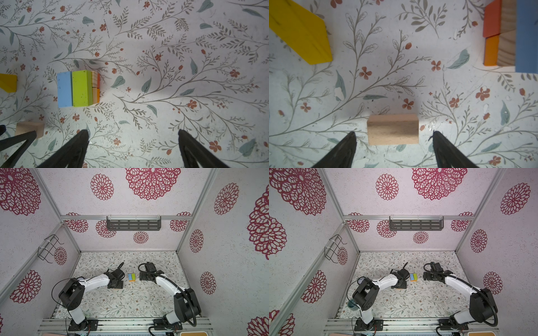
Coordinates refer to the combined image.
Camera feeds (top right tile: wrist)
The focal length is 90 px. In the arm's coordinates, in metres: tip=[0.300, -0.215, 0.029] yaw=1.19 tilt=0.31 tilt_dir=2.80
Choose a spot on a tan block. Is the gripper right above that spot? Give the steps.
Tan block: at (392, 129)
Spot straight below the gripper: (395, 129)
Gap right in the picture: about -0.002 m
Gap up in the picture: about 0.000 m
Picture right, in the arm's axes = (cos(yaw), sin(yaw)) = (cos(1.19), sin(1.19)) = (0.372, 0.928)
Picture up, in the arm's axes = (-sin(yaw), cos(yaw)) = (-0.928, 0.372)
Move = gap right * picture right + gap up * picture up = -0.002 * (0.372, 0.928) + 0.000 * (-0.928, 0.372) = (-0.001, -0.002) m
Goal = tip + move = (0.300, -0.215) + (-0.001, -0.002) = (0.299, -0.217) m
Length of the move = sqrt((-0.001)^2 + (-0.002)^2) = 0.002 m
Lined up (within 0.02 m)? 0.002 < 0.02, so yes
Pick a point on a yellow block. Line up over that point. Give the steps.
Yellow block: at (299, 31)
Spot straight below the gripper: (395, 129)
Gap right in the picture: about -0.082 m
Gap up in the picture: about 0.093 m
Picture right, in the arm's axes = (cos(yaw), sin(yaw)) = (cos(1.19), sin(1.19)) = (0.372, 0.928)
Picture up, in the arm's axes = (-sin(yaw), cos(yaw)) = (-0.928, 0.372)
Move = gap right * picture right + gap up * picture up = -0.082 * (0.372, 0.928) + 0.093 * (-0.928, 0.372) = (-0.117, -0.042) m
Goal = tip + move = (0.300, -0.215) + (-0.117, -0.042) = (0.183, -0.257) m
Length of the move = sqrt((-0.117)^2 + (-0.042)^2) = 0.124 m
Lined up to begin with (within 0.02 m)? 0.124 >= 0.02, so no
